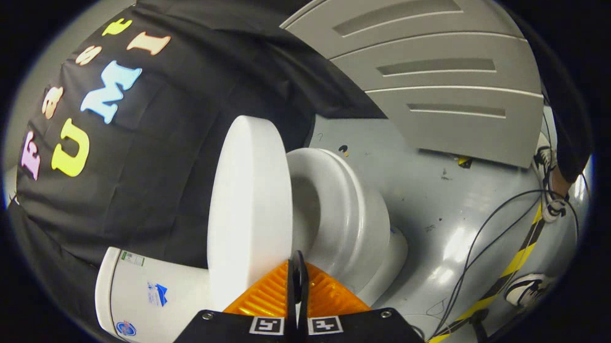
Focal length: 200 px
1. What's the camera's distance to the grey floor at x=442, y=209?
approx. 40.0 cm
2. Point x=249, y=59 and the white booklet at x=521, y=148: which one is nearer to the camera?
not found
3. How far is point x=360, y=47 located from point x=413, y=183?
approx. 42.0 cm
